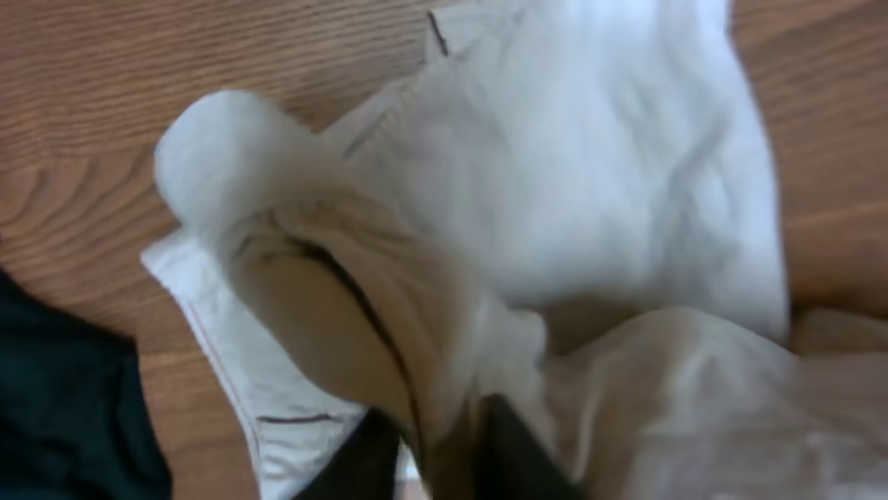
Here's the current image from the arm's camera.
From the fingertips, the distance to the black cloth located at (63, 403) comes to 0.310 m.
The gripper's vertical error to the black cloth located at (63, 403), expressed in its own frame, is 0.137 m down.
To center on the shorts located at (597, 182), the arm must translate right.
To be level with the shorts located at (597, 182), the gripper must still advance 0.165 m.
